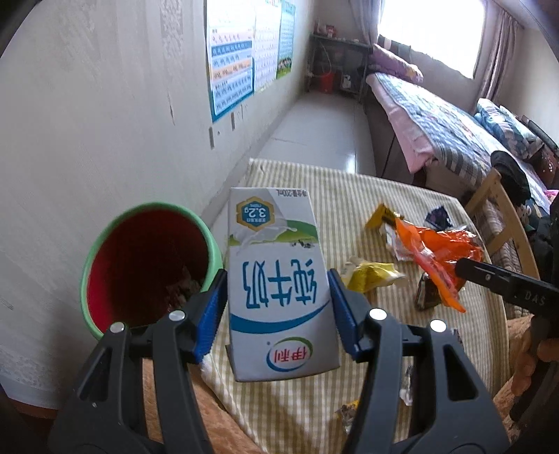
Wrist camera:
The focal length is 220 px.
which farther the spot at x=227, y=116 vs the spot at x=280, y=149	the spot at x=280, y=149
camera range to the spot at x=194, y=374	0.18 m
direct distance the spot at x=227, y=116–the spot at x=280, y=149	0.57 m
